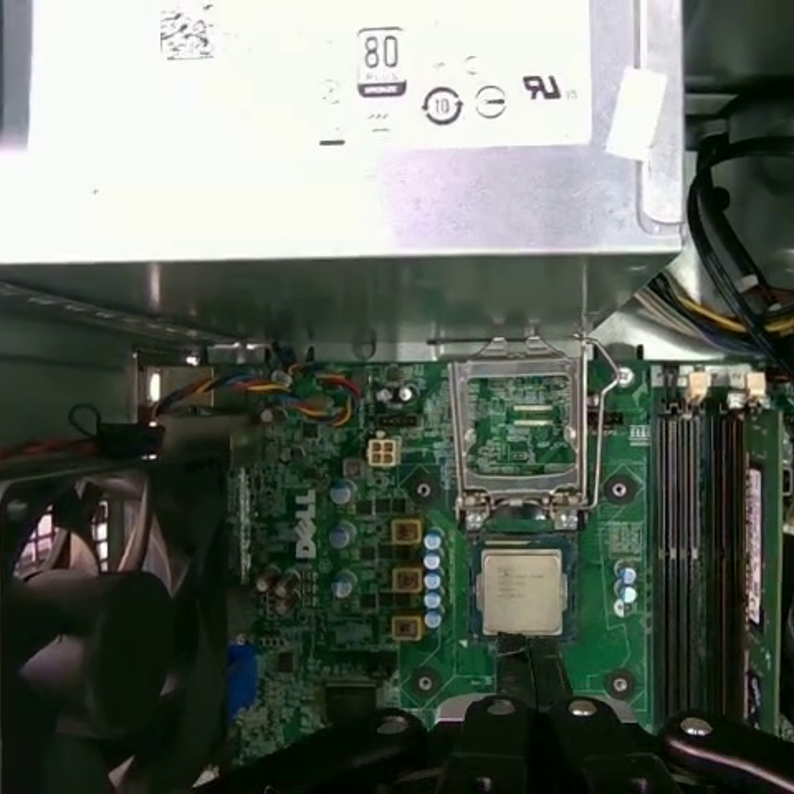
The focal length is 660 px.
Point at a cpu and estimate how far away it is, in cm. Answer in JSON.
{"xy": [523, 593], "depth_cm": 24.8}
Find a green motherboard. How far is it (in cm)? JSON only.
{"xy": [344, 664], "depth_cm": 25.6}
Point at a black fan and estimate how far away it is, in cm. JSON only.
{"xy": [62, 614], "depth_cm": 14.6}
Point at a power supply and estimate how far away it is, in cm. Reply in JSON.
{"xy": [295, 134], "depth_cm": 11.2}
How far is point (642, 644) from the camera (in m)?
0.253
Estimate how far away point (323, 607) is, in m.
0.256
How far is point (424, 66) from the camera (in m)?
0.112
